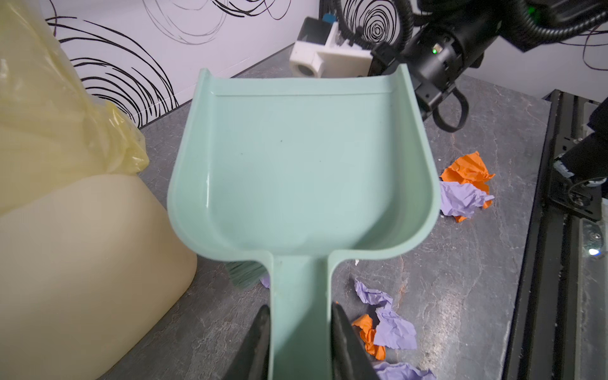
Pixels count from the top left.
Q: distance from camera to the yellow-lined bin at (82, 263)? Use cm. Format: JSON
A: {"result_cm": 15}
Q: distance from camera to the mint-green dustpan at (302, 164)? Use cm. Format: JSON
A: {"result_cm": 14}
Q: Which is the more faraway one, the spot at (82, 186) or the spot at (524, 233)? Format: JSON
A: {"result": "spot at (524, 233)"}
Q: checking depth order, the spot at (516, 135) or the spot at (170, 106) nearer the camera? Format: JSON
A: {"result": "spot at (516, 135)"}
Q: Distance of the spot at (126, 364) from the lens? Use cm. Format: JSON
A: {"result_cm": 24}
